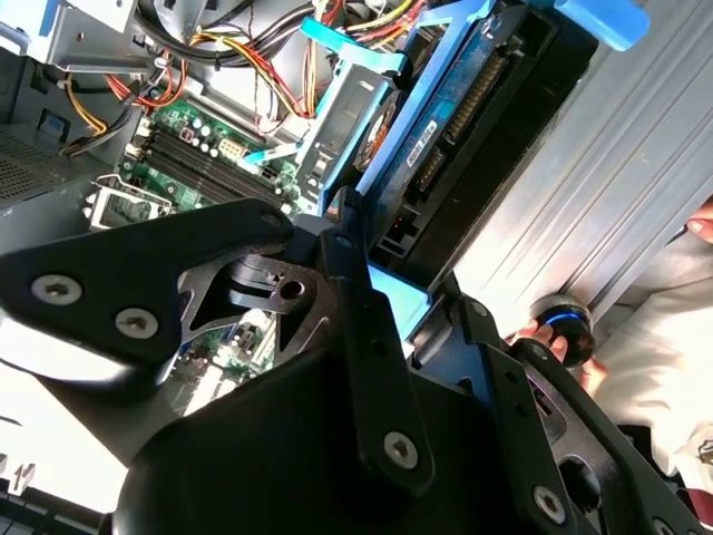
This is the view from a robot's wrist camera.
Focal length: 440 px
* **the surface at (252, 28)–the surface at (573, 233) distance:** 36.8 cm
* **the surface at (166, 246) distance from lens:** 8.4 cm
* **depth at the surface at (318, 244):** 11.5 cm
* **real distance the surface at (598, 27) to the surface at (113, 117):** 42.4 cm
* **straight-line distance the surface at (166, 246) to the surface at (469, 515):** 7.0 cm
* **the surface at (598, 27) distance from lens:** 10.2 cm
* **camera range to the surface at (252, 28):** 38.2 cm
